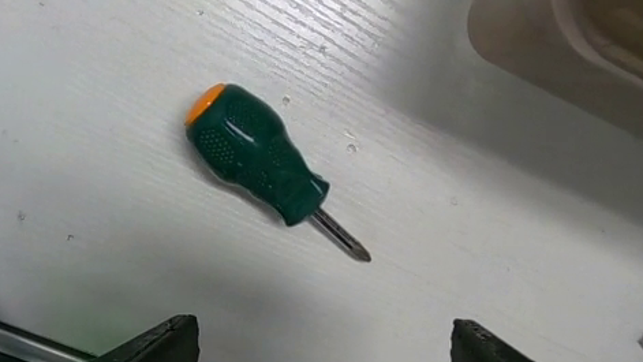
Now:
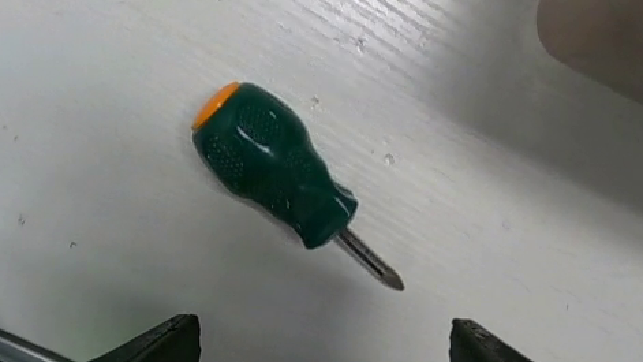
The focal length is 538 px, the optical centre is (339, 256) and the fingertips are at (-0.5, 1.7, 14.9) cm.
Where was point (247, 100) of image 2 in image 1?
[233, 98]
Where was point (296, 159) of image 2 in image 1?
[277, 147]
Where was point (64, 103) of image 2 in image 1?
[62, 106]
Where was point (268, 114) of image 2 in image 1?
[251, 110]
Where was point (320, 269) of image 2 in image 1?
[297, 246]
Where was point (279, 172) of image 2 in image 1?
[262, 160]
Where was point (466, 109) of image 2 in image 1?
[414, 104]
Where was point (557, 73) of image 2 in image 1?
[488, 71]
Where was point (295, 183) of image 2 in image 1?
[276, 169]
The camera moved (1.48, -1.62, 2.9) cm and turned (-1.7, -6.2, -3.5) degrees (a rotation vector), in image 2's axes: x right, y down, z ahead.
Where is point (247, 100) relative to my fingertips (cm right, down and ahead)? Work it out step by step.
Same point in image 1: (233, 98)
Lens distortion: small
Without the rotation = (233, 98) rotated by (1.7, 6.2, 3.5) degrees = (302, 79)
Shift in x = 302 - 247 = 55 px
Pixels from centre = 302 - 339 = -37 px
Depth = (focal length * move right - pixels from centre * move ahead) / shift = (538 * 1.48 - (-37) * 2.9) / 55 = (796.24 - (-107.3)) / 55 = 903.54 / 55 = 16.4 cm
Right of the camera = (x - centre x) * depth / focal length = (247 - 339) * 16.4 / 538 = -2.8 cm
Down from the camera = (y - centre y) * depth / focal length = (100 - 256) * 16.4 / 538 = -4.8 cm
From the fingertips = (right, down, depth) - fingertips = (-2.8, -4.8, 16.4) - (-0.5, 1.7, 14.9) = (-2.3, -6.5, 1.5) cm
Between the fingers? no
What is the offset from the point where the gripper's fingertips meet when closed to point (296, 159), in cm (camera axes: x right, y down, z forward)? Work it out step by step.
Same point in image 1: (277, 147)
Lens distortion: small
Without the rotation = (277, 147) rotated by (1.7, 6.2, 3.5) degrees = (342, 129)
Shift in x = 342 - 296 = 46 px
Pixels from centre = 342 - 339 = 3 px
Depth = (focal length * move right - pixels from centre * move ahead) / shift = (538 * 1.48 - 3 * 2.9) / 46 = (796.24 - 8.7) / 46 = 787.54 / 46 = 17.1 cm
Right of the camera = (x - centre x) * depth / focal length = (296 - 339) * 17.1 / 538 = -1.4 cm
Down from the camera = (y - centre y) * depth / focal length = (159 - 256) * 17.1 / 538 = -3.1 cm
From the fingertips = (right, down, depth) - fingertips = (-1.4, -3.1, 17.1) - (-0.5, 1.7, 14.9) = (-0.9, -4.8, 2.2) cm
Between the fingers? no
